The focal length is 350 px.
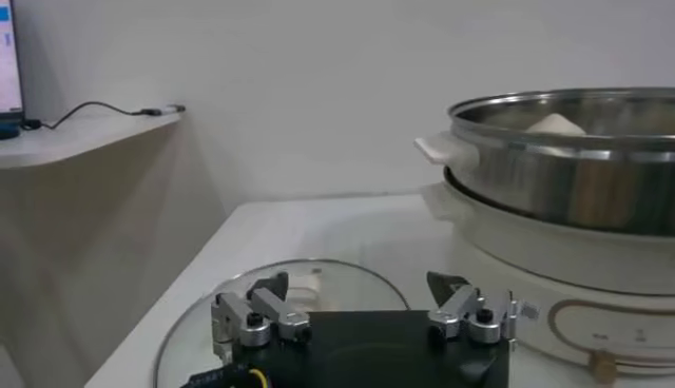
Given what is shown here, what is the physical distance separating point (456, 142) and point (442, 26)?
39.5 centimetres

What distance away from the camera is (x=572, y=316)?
0.29m

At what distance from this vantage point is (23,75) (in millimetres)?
716

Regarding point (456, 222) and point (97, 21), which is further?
point (97, 21)

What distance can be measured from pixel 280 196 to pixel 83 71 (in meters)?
0.47

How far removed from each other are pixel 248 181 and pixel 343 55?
332mm

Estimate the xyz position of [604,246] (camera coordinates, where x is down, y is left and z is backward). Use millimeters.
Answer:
(37, -202, -263)

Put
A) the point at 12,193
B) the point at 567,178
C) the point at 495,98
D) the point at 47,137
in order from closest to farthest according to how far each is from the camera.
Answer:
the point at 567,178, the point at 495,98, the point at 47,137, the point at 12,193

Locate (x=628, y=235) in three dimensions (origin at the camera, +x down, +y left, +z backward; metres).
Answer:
(0.028, -0.208, -0.249)

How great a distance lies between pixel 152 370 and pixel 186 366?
0.04 m

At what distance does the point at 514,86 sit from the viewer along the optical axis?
2.161ft

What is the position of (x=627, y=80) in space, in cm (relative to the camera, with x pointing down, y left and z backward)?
(-21.8, -53.5, -64.1)

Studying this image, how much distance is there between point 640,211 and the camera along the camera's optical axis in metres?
0.24

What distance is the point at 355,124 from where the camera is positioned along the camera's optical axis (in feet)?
2.32

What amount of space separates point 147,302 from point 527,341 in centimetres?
89.2

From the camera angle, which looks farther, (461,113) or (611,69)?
(611,69)

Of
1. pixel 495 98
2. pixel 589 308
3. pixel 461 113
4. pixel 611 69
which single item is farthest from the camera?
pixel 611 69

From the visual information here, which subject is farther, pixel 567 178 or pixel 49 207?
pixel 49 207

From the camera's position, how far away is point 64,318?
3.043ft

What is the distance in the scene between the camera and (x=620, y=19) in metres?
0.60

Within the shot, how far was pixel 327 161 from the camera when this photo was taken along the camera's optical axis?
737 millimetres

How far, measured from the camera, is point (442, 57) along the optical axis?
0.65m

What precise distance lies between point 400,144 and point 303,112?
20.9cm
